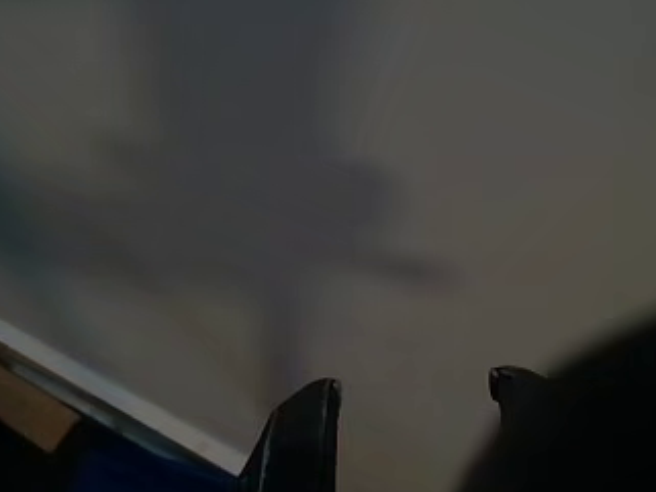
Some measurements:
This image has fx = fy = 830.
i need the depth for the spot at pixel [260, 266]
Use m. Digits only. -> 0.310
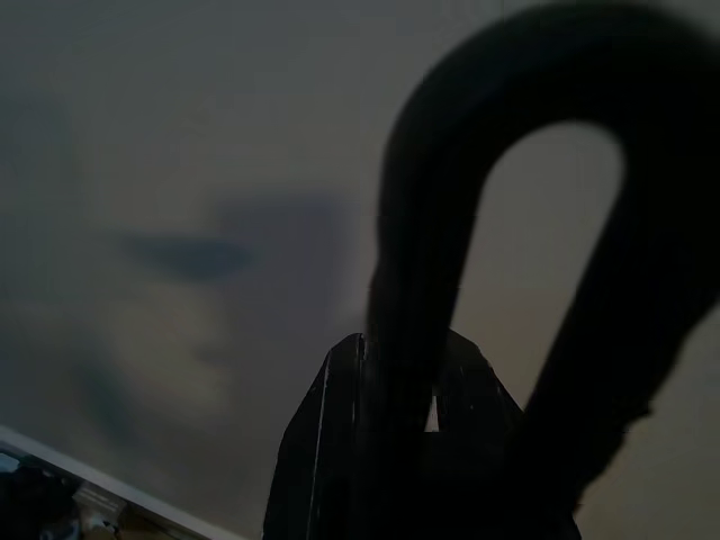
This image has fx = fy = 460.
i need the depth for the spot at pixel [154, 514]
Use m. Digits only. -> 0.500
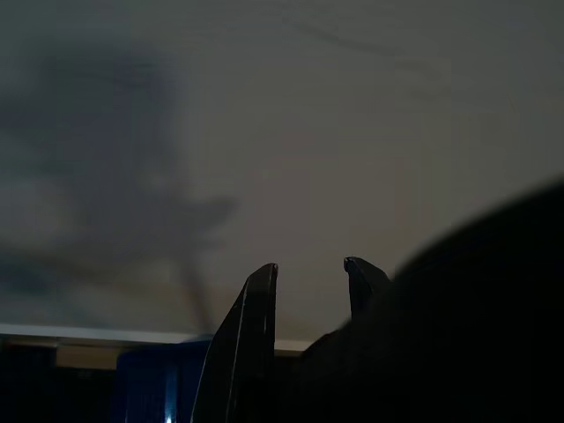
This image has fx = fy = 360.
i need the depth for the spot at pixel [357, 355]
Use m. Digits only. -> 0.085
